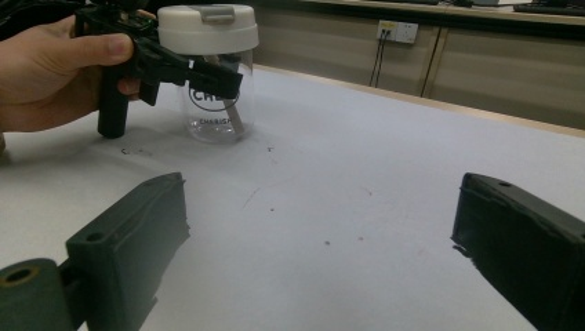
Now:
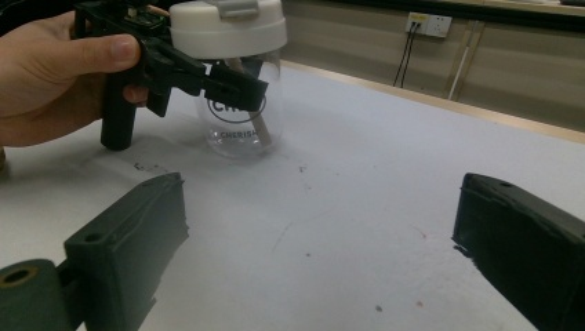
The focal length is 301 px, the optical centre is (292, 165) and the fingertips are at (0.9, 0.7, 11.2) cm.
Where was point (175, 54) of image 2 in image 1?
[163, 51]
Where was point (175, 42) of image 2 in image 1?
[162, 40]
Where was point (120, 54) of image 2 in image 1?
[116, 49]
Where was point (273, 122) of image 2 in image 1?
[246, 113]
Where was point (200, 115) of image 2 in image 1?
[182, 108]
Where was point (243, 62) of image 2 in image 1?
[220, 59]
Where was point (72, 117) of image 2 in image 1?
[73, 107]
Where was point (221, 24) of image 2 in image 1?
[203, 26]
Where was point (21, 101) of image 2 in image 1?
[32, 89]
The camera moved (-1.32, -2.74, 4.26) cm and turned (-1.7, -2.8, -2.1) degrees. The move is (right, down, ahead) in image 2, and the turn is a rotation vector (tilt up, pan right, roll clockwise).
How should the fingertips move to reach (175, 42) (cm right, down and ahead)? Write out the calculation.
In image 1: (162, 40)
Lens distortion: small, but there's too little parallax to triangulate reliably
Depth by eye ≈ 19.2 cm
Right of the camera = (x - centre x) · depth / focal length = (175 - 292) · 19.2 / 301 = -7.5 cm
Down from the camera = (y - centre y) · depth / focal length = (42 - 165) · 19.2 / 301 = -7.8 cm
Offset = (right, down, depth) - fingertips = (-7.5, -7.8, 19.2) - (0.9, 0.7, 11.2) = (-8.4, -8.5, 8.0) cm
Between the fingers? no
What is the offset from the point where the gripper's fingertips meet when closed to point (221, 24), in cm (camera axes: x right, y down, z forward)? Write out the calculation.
In image 1: (203, 26)
Lens distortion: small
With the camera's turn undone = (203, 26) rotated by (1.7, 2.8, 2.1) degrees = (223, 14)
Parallax in y = 14 - 24 = -10 px
Pixels from centre = 14 - 165 = -151 px
Depth = (focal length · move down - pixels from centre · move ahead) / parallax = (301 · (-2.74) - (-151) · 4.26) / (-10) = (-824.74 - (-643.26)) / (-10) = -181.48 / (-10) = 18.1 cm
Right of the camera = (x - centre x) · depth / focal length = (221 - 292) · 18.1 / 301 = -4.3 cm
Down from the camera = (y - centre y) · depth / focal length = (24 - 165) · 18.1 / 301 = -8.5 cm
Offset = (right, down, depth) - fingertips = (-4.3, -8.5, 18.1) - (0.9, 0.7, 11.2) = (-5.2, -9.2, 6.9) cm
Between the fingers? no
